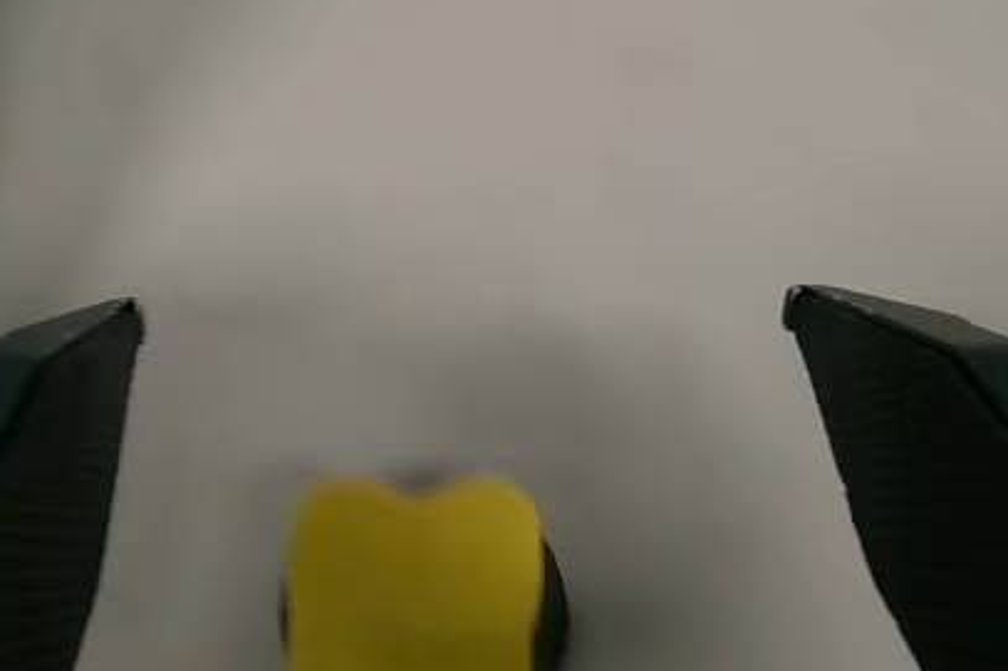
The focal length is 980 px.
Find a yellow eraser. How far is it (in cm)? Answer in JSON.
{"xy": [417, 645], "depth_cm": 12.2}
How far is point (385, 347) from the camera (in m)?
0.15
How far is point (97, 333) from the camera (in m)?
0.09
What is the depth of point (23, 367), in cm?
7.7
